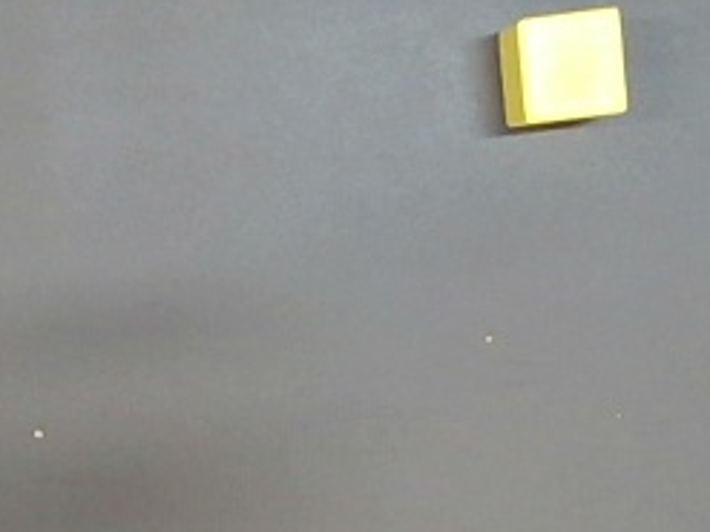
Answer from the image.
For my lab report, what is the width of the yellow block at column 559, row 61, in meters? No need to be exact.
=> It's about 0.05 meters across.
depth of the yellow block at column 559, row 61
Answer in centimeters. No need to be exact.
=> I'd estimate 53 centimeters.
